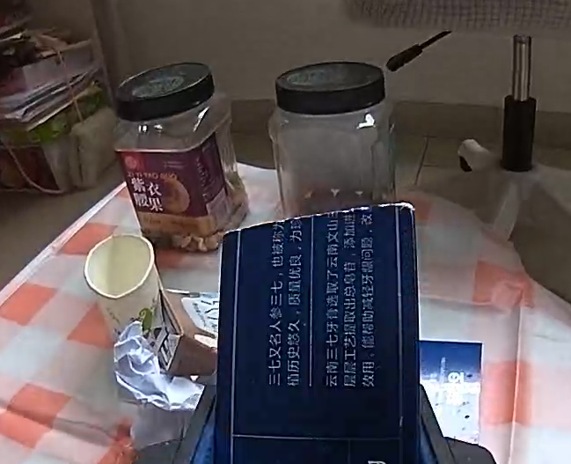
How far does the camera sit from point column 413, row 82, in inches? 51.1 inches.
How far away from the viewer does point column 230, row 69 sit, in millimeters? 1424 millimeters.
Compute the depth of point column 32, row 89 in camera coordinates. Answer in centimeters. 119.9 centimeters.
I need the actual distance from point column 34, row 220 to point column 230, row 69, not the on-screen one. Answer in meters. 0.646 meters.
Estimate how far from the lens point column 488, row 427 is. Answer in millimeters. 319 millimeters.
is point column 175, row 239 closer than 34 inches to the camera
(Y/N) Y.
